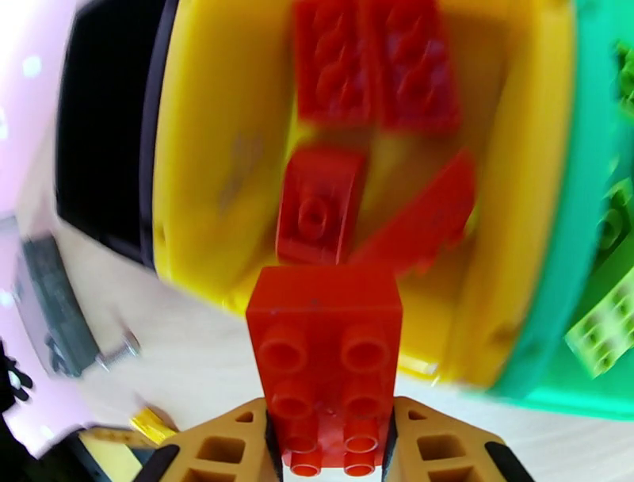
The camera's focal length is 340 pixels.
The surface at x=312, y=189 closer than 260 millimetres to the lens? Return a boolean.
true
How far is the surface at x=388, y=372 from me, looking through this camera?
approximately 6.8 centimetres
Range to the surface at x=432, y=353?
approximately 12.1 centimetres
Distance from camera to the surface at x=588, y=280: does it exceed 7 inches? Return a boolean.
false
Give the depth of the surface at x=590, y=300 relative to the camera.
approximately 9.1 centimetres
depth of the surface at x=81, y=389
approximately 48.4 centimetres
